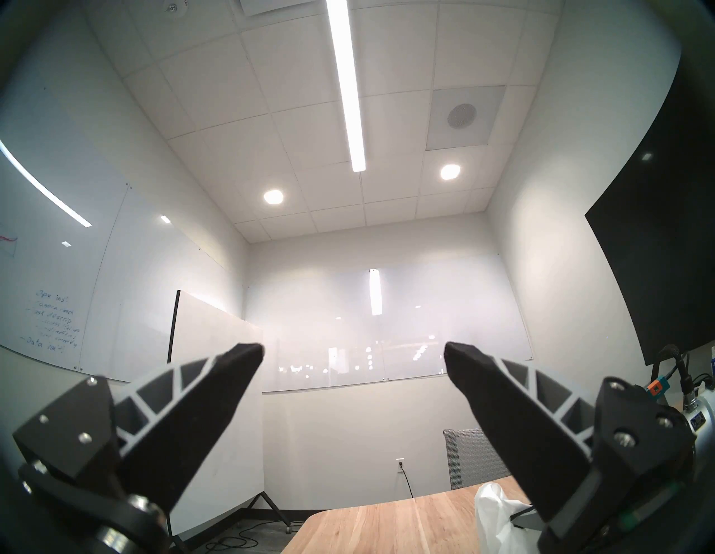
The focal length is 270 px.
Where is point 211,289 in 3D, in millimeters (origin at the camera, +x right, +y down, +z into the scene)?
(-1367, 135, 2498)

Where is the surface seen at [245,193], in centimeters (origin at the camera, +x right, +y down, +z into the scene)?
(-111.4, -82.8, 268.1)

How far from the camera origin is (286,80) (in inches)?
68.28

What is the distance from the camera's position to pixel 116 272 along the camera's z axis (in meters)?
1.447

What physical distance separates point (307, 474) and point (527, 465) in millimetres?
2949

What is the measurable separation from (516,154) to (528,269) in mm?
1101

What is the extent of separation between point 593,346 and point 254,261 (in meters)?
3.473

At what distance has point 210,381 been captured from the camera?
0.244 ft

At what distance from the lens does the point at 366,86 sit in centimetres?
183.8

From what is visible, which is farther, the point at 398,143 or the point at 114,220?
the point at 398,143

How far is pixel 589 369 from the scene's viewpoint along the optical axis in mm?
1722

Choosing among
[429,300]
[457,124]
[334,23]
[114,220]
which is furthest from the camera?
[429,300]

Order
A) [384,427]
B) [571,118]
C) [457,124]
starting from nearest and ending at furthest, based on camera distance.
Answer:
[571,118] → [457,124] → [384,427]

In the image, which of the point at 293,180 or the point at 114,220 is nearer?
the point at 114,220

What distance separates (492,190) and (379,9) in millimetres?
2237

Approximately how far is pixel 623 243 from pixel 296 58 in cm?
225.2

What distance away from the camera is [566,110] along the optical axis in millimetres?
1598

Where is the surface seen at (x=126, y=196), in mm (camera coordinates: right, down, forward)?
(-1515, -519, 1575)

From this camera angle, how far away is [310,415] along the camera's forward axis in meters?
2.567

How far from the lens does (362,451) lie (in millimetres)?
2385

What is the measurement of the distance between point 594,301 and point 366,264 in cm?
218.6

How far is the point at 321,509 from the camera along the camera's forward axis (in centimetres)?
218.8

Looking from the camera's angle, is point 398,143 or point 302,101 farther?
point 398,143
